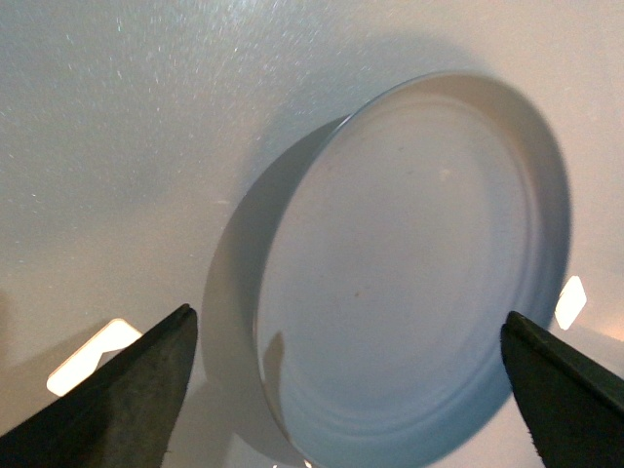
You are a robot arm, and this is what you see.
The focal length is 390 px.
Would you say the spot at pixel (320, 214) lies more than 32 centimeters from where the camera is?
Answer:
no
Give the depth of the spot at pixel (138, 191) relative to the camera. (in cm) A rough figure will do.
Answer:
14 centimeters
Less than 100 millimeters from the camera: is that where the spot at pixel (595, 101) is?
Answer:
no
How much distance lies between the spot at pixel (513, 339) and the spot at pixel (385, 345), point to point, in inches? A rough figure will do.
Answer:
5 inches
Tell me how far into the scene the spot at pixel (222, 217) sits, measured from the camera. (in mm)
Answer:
155 millimeters
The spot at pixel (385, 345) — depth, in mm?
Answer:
207 millimeters
